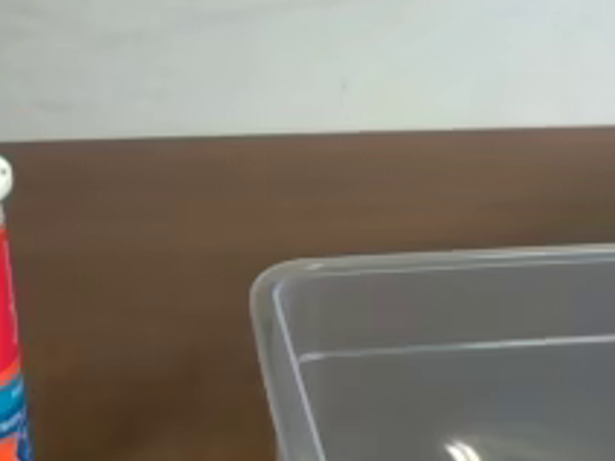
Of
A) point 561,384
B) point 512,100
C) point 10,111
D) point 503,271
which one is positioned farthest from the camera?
point 512,100

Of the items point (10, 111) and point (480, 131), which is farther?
point (480, 131)

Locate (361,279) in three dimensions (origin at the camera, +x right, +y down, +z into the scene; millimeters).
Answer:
(15, 15, 295)

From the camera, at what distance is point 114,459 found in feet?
1.162

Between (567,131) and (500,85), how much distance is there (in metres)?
0.058

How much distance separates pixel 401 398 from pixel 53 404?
14.9 cm

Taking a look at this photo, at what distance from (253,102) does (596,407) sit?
0.355 m

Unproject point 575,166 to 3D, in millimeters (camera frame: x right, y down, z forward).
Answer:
(167, -40, 626)

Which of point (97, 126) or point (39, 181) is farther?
point (97, 126)

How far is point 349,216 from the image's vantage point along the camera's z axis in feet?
1.794

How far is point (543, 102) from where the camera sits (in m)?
0.673

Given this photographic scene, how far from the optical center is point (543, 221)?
0.554 meters

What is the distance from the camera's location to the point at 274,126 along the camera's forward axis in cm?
64.4

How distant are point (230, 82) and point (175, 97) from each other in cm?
3.8

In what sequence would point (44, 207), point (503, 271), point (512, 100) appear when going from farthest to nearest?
point (512, 100)
point (44, 207)
point (503, 271)

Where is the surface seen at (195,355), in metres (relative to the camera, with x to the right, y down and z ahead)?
(-0.051, 0.056, 0.419)

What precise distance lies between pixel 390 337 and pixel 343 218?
0.779 ft

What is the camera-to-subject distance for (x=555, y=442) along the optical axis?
1.136ft

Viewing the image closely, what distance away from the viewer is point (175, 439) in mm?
369

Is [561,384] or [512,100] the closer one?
[561,384]

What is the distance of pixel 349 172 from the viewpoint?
0.599m

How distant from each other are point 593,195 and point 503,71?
0.116 meters

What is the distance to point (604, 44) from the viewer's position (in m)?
0.661
